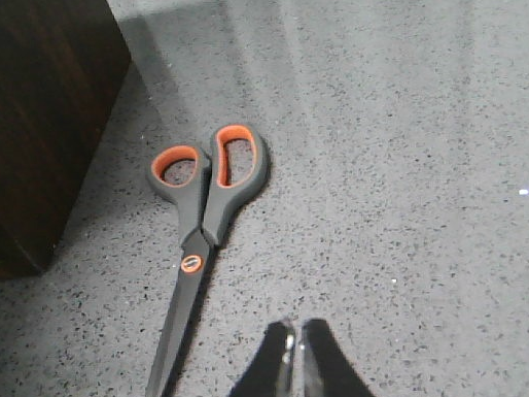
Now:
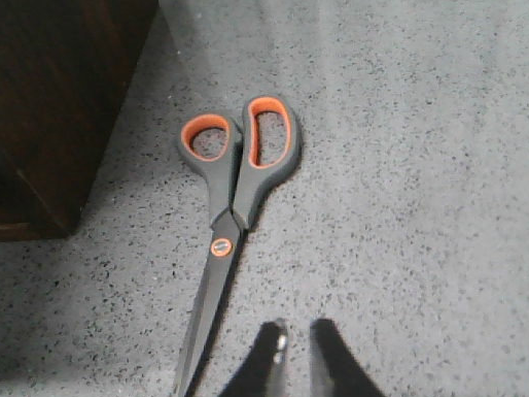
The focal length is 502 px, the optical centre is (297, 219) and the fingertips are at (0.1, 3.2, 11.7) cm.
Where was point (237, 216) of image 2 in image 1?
[206, 233]
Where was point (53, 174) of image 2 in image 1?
[22, 211]
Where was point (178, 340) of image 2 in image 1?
[150, 359]
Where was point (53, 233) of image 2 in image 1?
[26, 271]
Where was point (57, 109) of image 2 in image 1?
[25, 149]
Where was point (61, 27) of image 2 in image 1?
[28, 74]
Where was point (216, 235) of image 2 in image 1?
[186, 253]
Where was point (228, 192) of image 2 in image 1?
[198, 213]
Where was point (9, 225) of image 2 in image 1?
out of view
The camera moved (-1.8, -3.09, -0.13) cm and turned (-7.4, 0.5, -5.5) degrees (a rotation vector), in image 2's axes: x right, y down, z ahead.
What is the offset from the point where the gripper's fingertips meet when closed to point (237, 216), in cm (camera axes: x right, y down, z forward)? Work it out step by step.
In image 1: (206, 233)
Lens distortion: small
Without the rotation = (206, 233) rotated by (7.4, -0.5, 5.5) degrees = (203, 159)
Disparity in y = 159 - 216 = -57 px
Pixels from centre = 159 - 219 = -60 px
Depth = (focal length * move down - pixels from centre * move ahead) / disparity = (502 * (-3.09) - (-60) * (-0.13)) / (-57) = (-1551.18 - 7.8) / (-57) = -1558.98 / (-57) = 27.4 cm
Right of the camera = (x - centre x) * depth / focal length = (237 - 297) * 27.4 / 502 = -3.3 cm
Down from the camera = (y - centre y) * depth / focal length = (216 - 219) * 27.4 / 502 = -0.2 cm
From the fingertips = (right, down, depth) - fingertips = (-3.3, -0.2, 27.4) - (0.1, 3.2, 11.7) = (-3.4, -3.4, 15.7) cm
Between the fingers? no
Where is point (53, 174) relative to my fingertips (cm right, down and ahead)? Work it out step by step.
In image 1: (22, 211)
Lens distortion: small
Without the rotation = (22, 211) rotated by (7.4, -0.5, 5.5) degrees = (18, 118)
Disparity in y = 118 - 174 = -56 px
Pixels from centre = 118 - 219 = -101 px
Depth = (focal length * move down - pixels from centre * move ahead) / disparity = (502 * (-3.09) - (-101) * (-0.13)) / (-56) = (-1551.18 - 13.13) / (-56) = -1564.31 / (-56) = 27.9 cm
Right of the camera ≈ -13.4 cm
Down from the camera ≈ -2.4 cm
From the fingertips = (right, down, depth) - fingertips = (-13.4, -2.4, 27.9) - (0.1, 3.2, 11.7) = (-13.5, -5.6, 16.2) cm
Between the fingers? no
